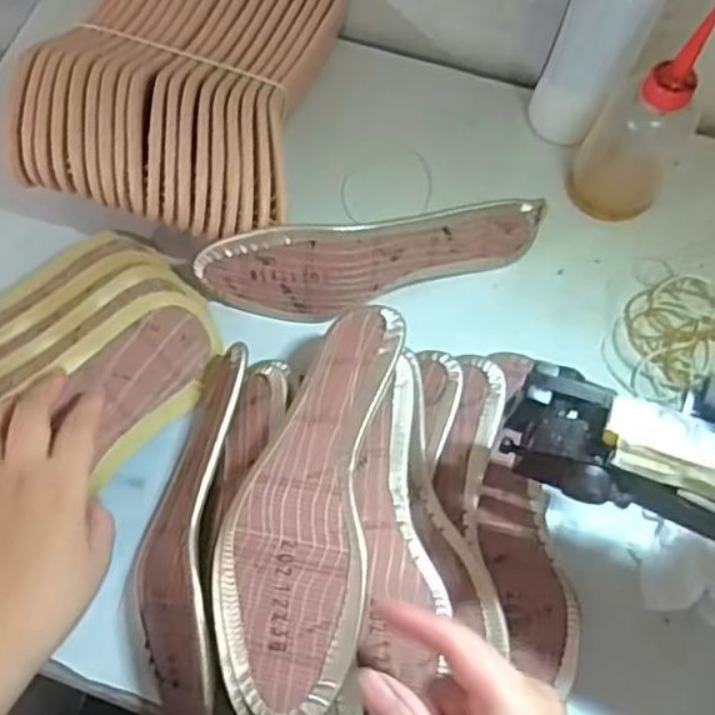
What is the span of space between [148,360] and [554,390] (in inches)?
10.53

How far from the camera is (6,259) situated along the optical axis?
1.792ft

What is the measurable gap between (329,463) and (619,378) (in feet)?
0.769

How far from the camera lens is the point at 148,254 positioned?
0.537 meters

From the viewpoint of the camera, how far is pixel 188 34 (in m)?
0.562

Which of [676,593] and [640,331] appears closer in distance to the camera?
[676,593]

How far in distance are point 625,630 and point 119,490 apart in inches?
13.10

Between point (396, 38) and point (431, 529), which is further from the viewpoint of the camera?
point (396, 38)

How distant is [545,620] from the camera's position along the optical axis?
17.22 inches

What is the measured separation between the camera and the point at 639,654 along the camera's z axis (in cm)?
46.1

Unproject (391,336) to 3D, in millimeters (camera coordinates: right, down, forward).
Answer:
(20, -12, 447)

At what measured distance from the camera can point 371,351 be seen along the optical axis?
445 mm

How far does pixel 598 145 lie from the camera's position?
1.768 ft

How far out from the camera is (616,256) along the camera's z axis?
0.560 m

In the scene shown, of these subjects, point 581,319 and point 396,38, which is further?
point 396,38

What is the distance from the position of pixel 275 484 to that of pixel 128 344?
0.159 metres

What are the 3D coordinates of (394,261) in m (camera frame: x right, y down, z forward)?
(0.024, -0.063, 0.507)

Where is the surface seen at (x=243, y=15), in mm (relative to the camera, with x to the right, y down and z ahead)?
(-87, -258, 573)

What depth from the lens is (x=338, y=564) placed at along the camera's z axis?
1.205 feet

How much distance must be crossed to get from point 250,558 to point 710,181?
445mm

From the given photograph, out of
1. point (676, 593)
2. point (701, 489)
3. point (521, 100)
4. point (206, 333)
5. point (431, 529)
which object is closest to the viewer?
point (701, 489)

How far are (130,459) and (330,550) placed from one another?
0.610 ft

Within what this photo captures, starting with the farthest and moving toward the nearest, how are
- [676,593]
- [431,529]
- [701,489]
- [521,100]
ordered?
[521,100]
[676,593]
[431,529]
[701,489]
